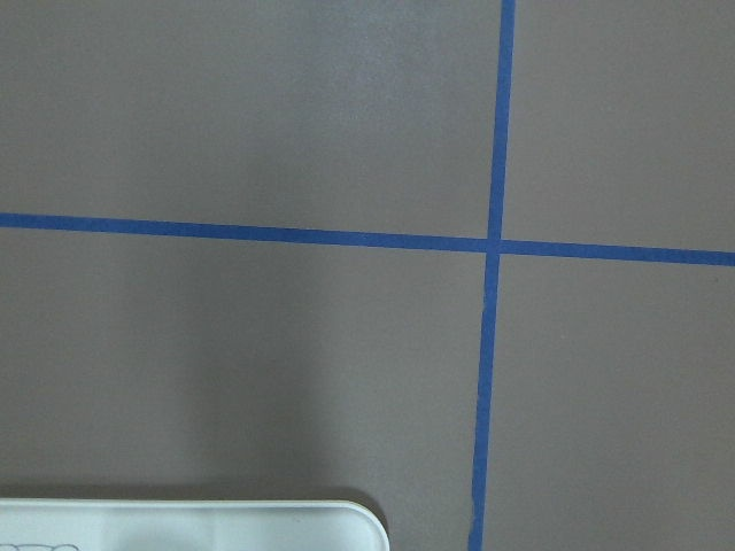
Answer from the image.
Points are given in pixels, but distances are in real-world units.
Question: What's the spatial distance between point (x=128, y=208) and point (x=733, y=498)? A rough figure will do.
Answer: Best guess: 489 millimeters.

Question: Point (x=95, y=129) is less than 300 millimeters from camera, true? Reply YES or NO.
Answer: NO

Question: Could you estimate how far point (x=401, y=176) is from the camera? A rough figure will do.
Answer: The depth is 384 millimeters.

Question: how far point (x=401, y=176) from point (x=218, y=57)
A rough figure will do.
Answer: The distance is about 157 millimeters.

